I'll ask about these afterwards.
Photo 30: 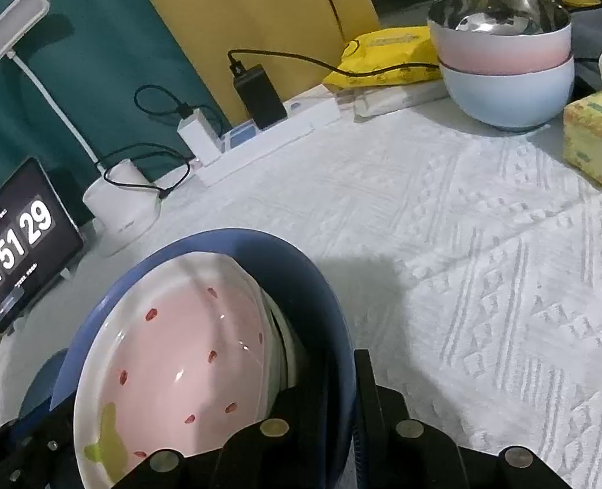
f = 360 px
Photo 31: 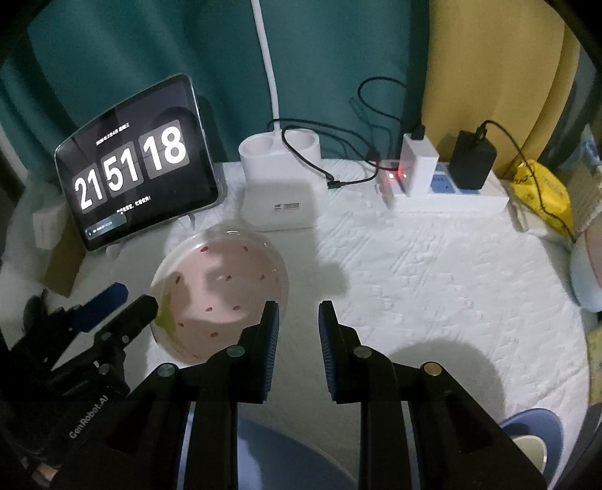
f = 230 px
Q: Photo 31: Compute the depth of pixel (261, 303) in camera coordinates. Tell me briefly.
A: About 0.209 metres.
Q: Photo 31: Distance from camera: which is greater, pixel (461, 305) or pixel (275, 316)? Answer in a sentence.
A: Pixel (461, 305) is further away.
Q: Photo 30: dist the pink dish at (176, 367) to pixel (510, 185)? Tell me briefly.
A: Roughly 0.244 metres.
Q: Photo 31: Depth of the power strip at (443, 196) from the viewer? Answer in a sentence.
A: I'd estimate 0.231 metres.
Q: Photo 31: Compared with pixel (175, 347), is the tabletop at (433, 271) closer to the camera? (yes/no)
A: no
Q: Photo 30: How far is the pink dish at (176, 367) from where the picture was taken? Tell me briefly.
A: Close to 0.172 metres.
